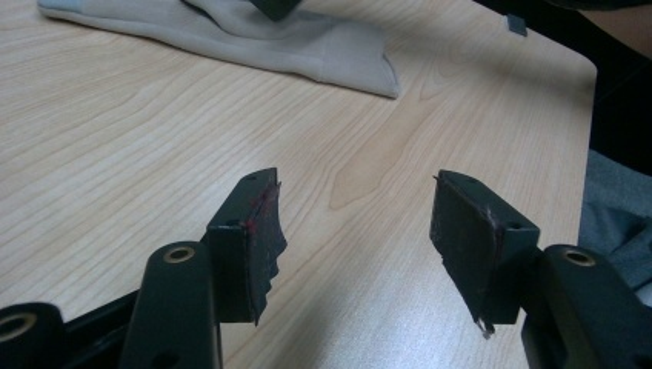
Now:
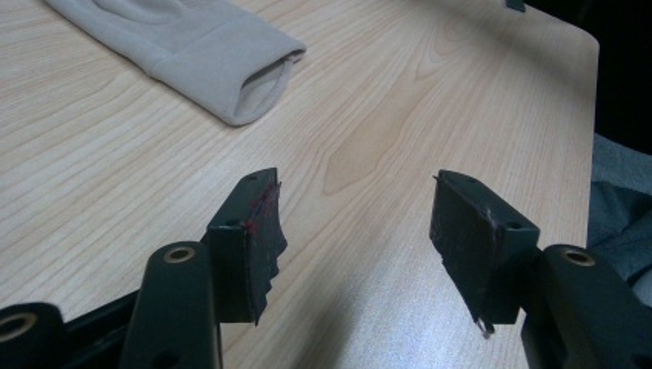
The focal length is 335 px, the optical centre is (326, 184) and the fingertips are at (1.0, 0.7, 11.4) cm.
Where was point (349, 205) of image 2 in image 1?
[353, 220]
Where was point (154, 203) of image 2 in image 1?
[173, 212]
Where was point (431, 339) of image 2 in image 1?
[425, 348]
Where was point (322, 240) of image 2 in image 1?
[327, 252]
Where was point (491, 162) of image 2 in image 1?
[488, 182]
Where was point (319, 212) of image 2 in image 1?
[324, 226]
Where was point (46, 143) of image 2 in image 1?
[76, 152]
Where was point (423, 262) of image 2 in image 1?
[420, 275]
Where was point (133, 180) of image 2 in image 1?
[154, 190]
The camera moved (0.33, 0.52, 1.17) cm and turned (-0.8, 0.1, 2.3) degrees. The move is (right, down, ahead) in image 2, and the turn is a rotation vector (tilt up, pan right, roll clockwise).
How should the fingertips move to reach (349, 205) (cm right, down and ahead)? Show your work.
Match in image 1: (353, 220)
Lens distortion: small
With the camera's turn undone = (353, 220) rotated by (0.8, -0.1, -2.3) degrees = (354, 214)
Parallax in y = 214 - 205 = 9 px, too small to triangulate
Depth ≈ 16.0 cm
Right of the camera = (x - centre x) * depth / focal length = (349 - 326) * 16.0 / 335 = 1.1 cm
Down from the camera = (y - centre y) * depth / focal length = (205 - 184) * 16.0 / 335 = 1.0 cm
Offset = (right, down, depth) - fingertips = (1.1, 1.0, 16.0) - (1.0, 0.7, 11.4) = (0.1, 0.3, 4.6) cm
Would the fingertips close on that exact spot? no
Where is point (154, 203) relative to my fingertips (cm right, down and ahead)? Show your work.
Match in image 1: (173, 212)
Lens distortion: small
With the camera's turn undone = (173, 212) rotated by (0.8, -0.1, -2.3) degrees = (174, 213)
Parallax in x = 174 - 154 = 20 px
Pixels from centre = 174 - 326 = -152 px
Depth = (focal length * move right - pixels from centre * move ahead) / parallax = (335 * 0.33 - (-152) * 1.17) / 20 = (110.55 - (-177.84)) / 20 = 288.39 / 20 = 14.4 cm
Right of the camera = (x - centre x) * depth / focal length = (154 - 326) * 14.4 / 335 = -7.4 cm
Down from the camera = (y - centre y) * depth / focal length = (203 - 184) * 14.4 / 335 = 0.8 cm
Offset = (right, down, depth) - fingertips = (-7.4, 0.8, 14.4) - (1.0, 0.7, 11.4) = (-8.4, 0.1, 3.0) cm
Would the fingertips close on that exact spot? no
